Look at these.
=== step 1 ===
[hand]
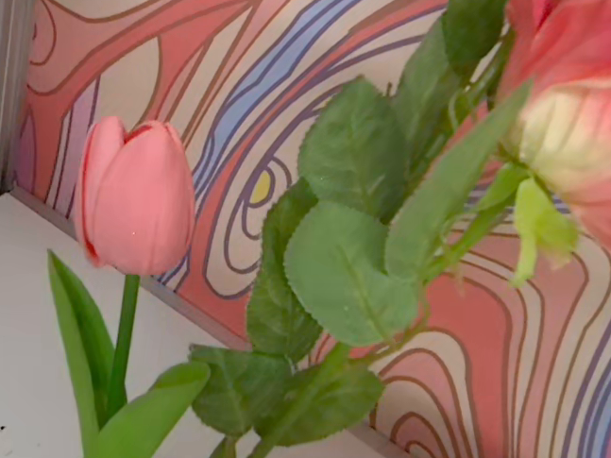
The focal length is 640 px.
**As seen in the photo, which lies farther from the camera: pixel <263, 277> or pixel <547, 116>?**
pixel <263, 277>

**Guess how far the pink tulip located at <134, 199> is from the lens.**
18.2 cm

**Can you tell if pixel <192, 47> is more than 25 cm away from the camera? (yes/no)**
yes

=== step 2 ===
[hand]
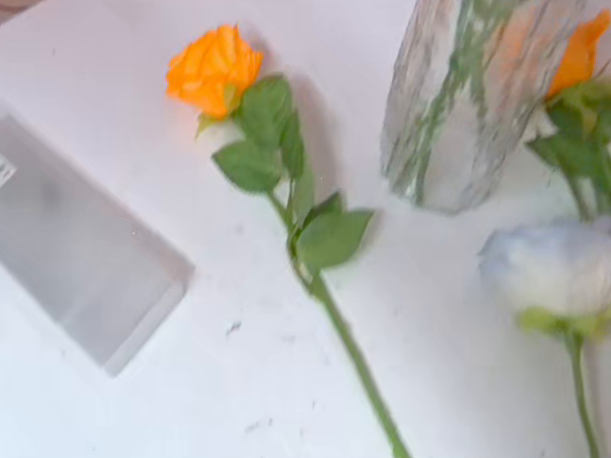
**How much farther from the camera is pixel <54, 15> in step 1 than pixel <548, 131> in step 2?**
7.1 cm

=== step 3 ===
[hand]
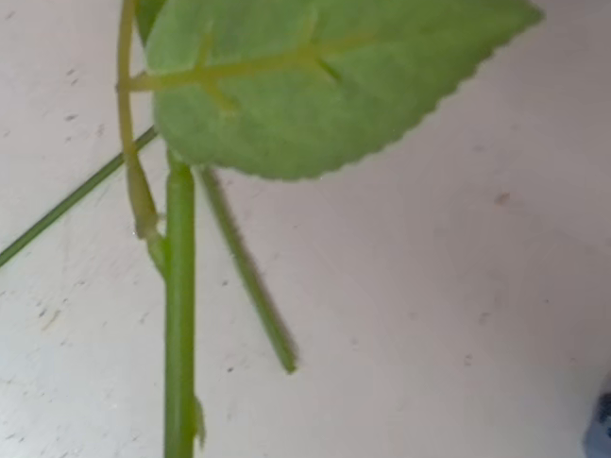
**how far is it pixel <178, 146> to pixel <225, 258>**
22.5 cm

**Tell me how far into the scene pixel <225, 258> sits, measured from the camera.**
30.7 cm

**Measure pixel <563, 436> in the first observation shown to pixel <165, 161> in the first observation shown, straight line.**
47.1 cm

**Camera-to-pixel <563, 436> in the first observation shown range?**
55.4 cm

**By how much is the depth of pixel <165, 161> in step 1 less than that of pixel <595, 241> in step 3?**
17.9 cm

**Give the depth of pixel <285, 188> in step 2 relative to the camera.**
45.2 cm

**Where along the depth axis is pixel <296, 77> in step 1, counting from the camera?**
50.4 cm

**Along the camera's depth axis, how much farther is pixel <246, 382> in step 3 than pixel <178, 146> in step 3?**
22.6 cm

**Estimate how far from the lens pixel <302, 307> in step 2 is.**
41.7 cm

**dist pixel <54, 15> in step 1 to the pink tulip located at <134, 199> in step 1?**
44.2 cm

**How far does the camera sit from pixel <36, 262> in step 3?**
28.2 cm

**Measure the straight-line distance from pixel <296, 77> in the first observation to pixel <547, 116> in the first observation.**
35.4 cm

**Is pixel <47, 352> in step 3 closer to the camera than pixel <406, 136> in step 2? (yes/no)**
yes

